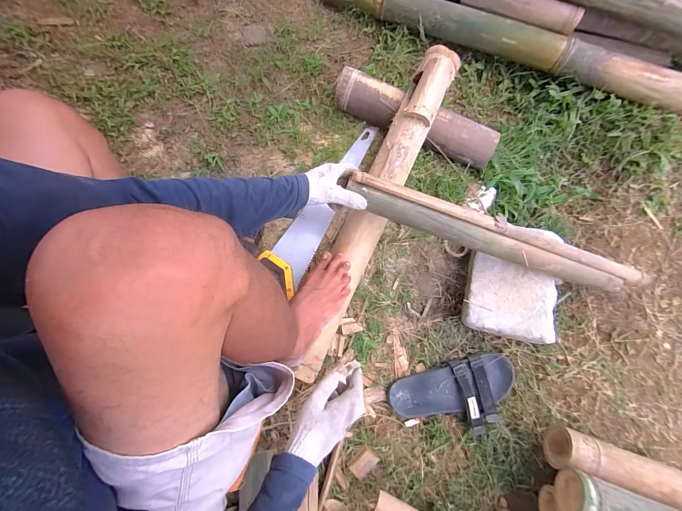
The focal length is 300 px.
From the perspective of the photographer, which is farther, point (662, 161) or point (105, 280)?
point (662, 161)

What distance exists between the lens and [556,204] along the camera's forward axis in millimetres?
787

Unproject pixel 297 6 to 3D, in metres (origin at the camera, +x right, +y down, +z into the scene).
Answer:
(-0.137, -0.787, 0.947)

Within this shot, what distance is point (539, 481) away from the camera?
0.596m

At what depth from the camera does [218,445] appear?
301 mm

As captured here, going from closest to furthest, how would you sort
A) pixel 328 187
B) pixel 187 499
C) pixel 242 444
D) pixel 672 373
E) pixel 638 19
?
pixel 187 499
pixel 242 444
pixel 328 187
pixel 672 373
pixel 638 19

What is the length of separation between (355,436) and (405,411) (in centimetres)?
12.3

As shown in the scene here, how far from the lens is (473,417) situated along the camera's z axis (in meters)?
0.633

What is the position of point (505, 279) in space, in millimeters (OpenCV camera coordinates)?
(366, 53, 669)

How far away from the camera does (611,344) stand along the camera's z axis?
25.63 inches

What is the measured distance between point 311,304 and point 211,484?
0.312 metres

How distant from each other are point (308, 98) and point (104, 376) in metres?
0.887

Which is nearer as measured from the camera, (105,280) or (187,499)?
(105,280)

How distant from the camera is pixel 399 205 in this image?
585mm

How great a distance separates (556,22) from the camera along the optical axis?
0.795m

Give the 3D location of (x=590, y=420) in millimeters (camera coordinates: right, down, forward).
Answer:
(512, 340, 617)

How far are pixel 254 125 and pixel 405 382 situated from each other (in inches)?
30.40

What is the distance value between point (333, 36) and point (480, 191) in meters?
0.660

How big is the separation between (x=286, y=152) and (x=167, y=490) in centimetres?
75.6

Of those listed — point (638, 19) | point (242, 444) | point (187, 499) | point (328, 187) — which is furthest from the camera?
point (638, 19)

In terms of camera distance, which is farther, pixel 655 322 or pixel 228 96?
pixel 228 96

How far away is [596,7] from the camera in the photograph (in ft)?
2.480

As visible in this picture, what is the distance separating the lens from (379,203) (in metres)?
0.584
